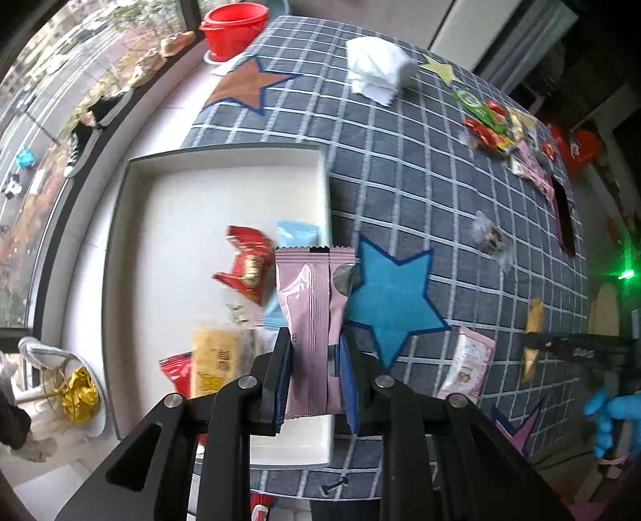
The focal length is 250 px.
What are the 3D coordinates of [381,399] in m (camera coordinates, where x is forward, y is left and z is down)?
(0.073, -0.022, 0.043)

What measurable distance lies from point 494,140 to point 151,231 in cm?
54.9

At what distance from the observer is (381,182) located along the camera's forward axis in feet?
0.89

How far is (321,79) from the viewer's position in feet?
0.96

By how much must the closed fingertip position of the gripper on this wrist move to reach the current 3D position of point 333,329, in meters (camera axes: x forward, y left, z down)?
(-0.009, -0.009, -0.006)

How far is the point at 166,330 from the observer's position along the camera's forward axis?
0.21 meters

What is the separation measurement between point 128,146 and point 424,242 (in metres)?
1.38

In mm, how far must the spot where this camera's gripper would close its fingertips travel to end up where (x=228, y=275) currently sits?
112

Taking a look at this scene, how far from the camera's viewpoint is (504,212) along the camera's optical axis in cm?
29.2

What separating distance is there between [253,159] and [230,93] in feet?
0.49

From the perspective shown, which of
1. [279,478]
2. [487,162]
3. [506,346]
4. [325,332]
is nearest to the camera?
[325,332]

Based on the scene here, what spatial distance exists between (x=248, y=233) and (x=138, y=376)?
19.8 cm

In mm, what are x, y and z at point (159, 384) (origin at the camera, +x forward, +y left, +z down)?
(200, 163, 117)

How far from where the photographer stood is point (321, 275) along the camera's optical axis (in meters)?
0.13

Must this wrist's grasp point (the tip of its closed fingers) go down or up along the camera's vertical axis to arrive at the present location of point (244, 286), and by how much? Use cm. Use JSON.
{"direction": "up", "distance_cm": 2.3}

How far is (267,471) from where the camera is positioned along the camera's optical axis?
0.20m

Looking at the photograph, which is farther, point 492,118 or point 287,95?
point 492,118

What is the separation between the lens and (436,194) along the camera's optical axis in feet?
0.91

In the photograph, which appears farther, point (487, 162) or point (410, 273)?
point (487, 162)

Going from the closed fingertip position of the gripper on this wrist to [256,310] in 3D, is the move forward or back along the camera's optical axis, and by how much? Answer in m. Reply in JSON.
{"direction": "forward", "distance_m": 0.089}

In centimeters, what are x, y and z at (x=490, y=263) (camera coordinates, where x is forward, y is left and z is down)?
(27.1, -23.5, -1.2)

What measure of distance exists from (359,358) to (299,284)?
5.0 cm

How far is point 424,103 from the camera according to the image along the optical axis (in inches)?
12.32

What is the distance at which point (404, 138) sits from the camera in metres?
0.29

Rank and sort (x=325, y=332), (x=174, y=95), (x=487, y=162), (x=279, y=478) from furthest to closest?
(x=174, y=95) > (x=487, y=162) > (x=279, y=478) > (x=325, y=332)

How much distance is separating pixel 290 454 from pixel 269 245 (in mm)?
209

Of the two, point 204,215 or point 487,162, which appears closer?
point 204,215
